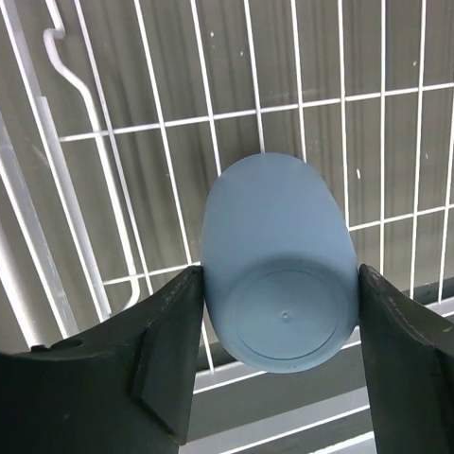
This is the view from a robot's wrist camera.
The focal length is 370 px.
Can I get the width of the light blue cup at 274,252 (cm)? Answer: around 5.6 cm
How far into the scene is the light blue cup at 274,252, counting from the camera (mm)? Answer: around 121 mm
